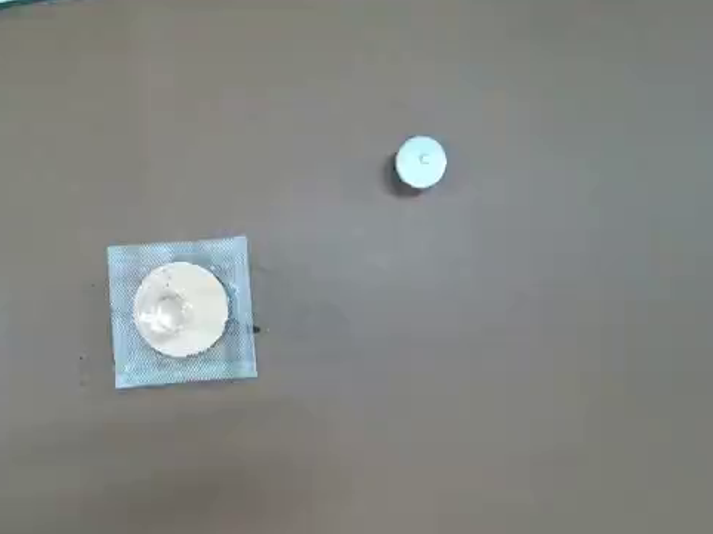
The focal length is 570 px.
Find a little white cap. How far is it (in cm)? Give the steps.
Position in the image: (419, 161)
Edges: (420, 136), (420, 188)
Span in pixels = 188 - 136 = 52 px
Actual span ~ 5.2 cm
Distance = focal length * actual span / span in pixels = 570 * 5.2 / 52 = 57.0 cm
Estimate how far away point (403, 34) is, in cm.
61.4
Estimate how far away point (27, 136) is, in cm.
62.7
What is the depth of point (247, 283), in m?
0.509
